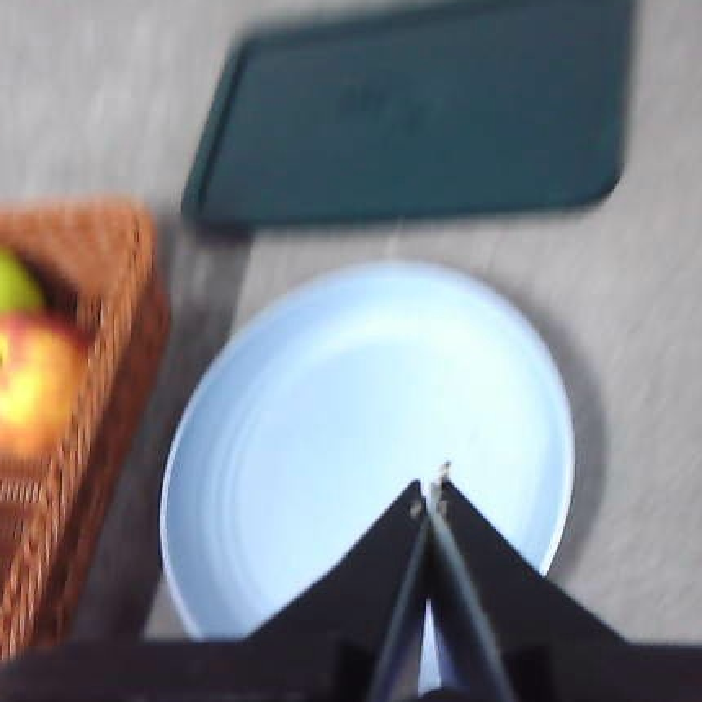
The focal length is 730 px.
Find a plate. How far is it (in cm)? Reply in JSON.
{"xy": [322, 392], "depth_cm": 38.3}
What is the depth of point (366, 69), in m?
0.45
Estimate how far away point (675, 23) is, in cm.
38.2
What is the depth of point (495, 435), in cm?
33.7
